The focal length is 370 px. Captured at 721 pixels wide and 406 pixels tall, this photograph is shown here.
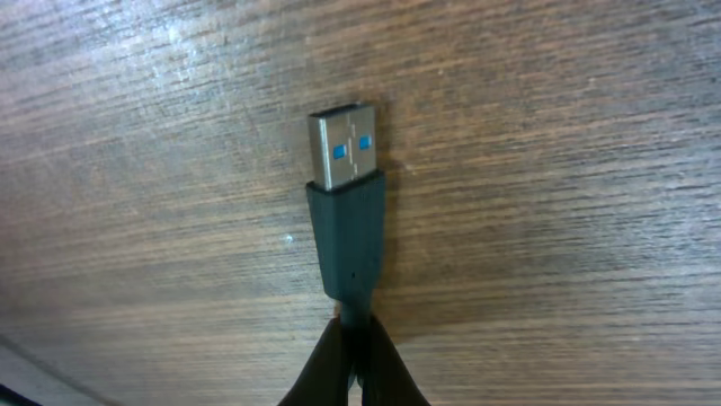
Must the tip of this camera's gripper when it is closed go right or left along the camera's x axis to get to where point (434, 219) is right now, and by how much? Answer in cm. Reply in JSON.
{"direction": "right", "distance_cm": 1.7}

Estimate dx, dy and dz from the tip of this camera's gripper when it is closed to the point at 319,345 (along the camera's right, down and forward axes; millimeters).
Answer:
(-8, -5, -19)

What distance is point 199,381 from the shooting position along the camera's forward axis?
116 millimetres

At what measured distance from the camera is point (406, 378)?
0.208ft

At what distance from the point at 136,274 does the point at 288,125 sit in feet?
0.207

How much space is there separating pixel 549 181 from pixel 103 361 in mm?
142

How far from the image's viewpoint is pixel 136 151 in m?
0.081

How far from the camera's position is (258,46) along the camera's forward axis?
67 mm

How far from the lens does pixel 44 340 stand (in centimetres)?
11.8

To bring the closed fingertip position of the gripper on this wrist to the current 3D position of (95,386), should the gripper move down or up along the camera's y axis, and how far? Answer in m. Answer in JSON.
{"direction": "down", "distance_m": 0.030}

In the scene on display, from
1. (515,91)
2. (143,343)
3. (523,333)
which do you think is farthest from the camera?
(143,343)

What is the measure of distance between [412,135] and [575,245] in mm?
41

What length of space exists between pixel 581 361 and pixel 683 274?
0.031 m

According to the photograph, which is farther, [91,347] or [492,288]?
[91,347]

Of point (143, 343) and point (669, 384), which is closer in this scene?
point (669, 384)

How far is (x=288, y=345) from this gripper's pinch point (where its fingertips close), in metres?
0.021

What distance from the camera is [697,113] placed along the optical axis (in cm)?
6.1

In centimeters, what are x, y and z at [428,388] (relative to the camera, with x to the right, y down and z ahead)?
(2.0, 5.2, 10.2)

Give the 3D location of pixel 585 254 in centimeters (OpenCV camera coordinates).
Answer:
(4.8, 1.1, 7.6)

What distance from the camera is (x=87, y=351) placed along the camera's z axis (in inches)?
4.63

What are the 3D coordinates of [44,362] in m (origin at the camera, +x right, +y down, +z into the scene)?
(-0.107, 0.055, 0.124)

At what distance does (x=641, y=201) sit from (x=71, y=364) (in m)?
0.169

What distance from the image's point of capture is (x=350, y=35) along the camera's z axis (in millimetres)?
64

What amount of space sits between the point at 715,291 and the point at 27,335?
189 mm

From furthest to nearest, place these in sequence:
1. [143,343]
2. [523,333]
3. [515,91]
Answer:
[143,343]
[523,333]
[515,91]

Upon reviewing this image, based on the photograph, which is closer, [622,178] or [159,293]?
[622,178]

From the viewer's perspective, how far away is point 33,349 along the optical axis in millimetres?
121
